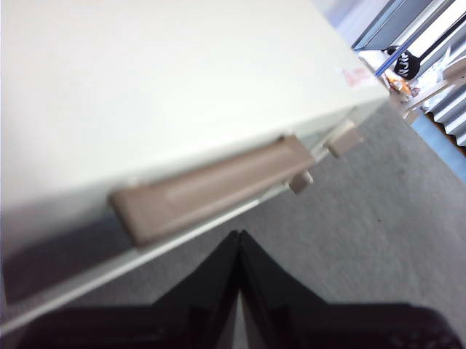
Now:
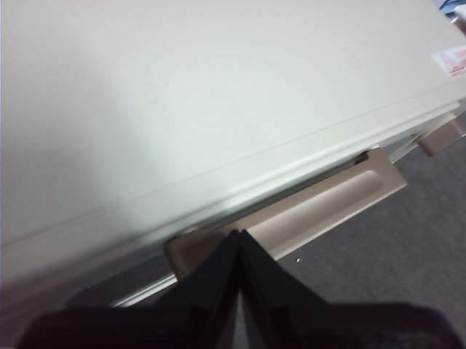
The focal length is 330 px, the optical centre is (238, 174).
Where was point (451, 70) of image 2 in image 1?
[349, 83]
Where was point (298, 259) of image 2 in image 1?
hidden
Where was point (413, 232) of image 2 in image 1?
[327, 234]
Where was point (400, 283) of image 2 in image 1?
[317, 278]
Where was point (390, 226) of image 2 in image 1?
[308, 229]
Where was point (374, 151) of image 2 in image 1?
[290, 138]
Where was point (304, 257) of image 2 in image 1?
hidden
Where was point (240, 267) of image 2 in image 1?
on the gripper
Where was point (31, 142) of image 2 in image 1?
out of view
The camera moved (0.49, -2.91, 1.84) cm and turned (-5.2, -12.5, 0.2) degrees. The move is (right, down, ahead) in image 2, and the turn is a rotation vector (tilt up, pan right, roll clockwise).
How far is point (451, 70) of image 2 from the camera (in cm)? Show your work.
In image 1: (349, 83)
Lens distortion: small
Without the rotation = (349, 83) rotated by (5.2, 12.5, -0.2) degrees = (442, 37)
Disparity in y = 37 - 70 = -33 px
Pixels from centre = 37 - 174 = -137 px
Depth = (focal length * move down - pixels from centre * move ahead) / disparity = (330 * (-2.91) - (-137) * 1.84) / (-33) = (-960.3 - (-252.08)) / (-33) = -708.22 / (-33) = 21.5 cm
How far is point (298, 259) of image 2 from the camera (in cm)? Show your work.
In image 1: hidden, so can't triangulate
Depth by eye ~ 35.0 cm
